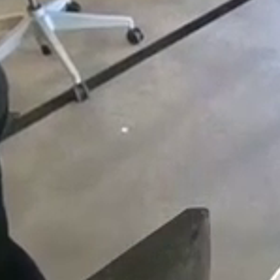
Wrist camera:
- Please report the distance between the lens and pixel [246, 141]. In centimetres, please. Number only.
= 195.6
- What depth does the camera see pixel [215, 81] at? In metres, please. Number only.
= 2.248
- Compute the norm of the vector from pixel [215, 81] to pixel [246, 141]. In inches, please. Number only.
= 14.7
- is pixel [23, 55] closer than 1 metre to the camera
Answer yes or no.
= No.
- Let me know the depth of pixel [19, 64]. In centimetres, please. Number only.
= 250.2
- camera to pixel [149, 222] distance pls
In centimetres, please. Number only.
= 175.6
